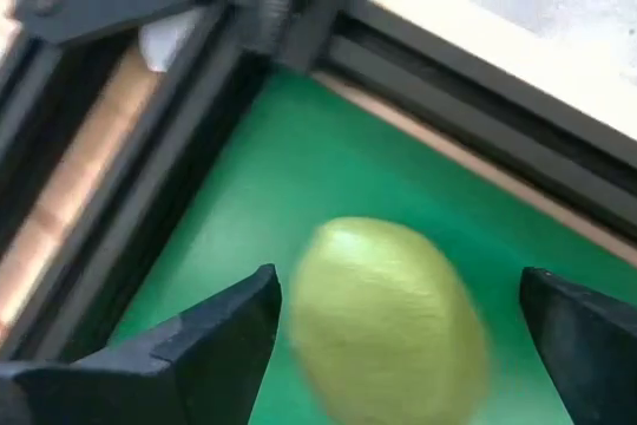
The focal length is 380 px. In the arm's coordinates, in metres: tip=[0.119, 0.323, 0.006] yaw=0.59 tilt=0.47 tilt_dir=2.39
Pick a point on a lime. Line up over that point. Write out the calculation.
Lime: pixel (382, 318)
Where the gripper would land: (403, 283)
Gap right in the picture ≈ -0.004 m
Gap up in the picture ≈ -0.006 m
Picture right, in the arm's axes = (cos(yaw), sin(yaw)) = (cos(0.59), sin(0.59)) = (0.831, 0.556)
Picture up, in the arm's axes = (-sin(yaw), cos(yaw)) = (-0.556, 0.831)
Move = gap right * picture right + gap up * picture up = -0.004 * (0.831, 0.556) + (-0.006) * (-0.556, 0.831) = (0.000, -0.007) m
Goal = tip + move = (0.119, 0.323) + (0.000, -0.007) = (0.119, 0.316) m
Distance to move = sqrt(0.000^2 + (-0.007)^2) = 0.007 m
Already lined up (within 0.02 m)? 0.007 < 0.02, so yes
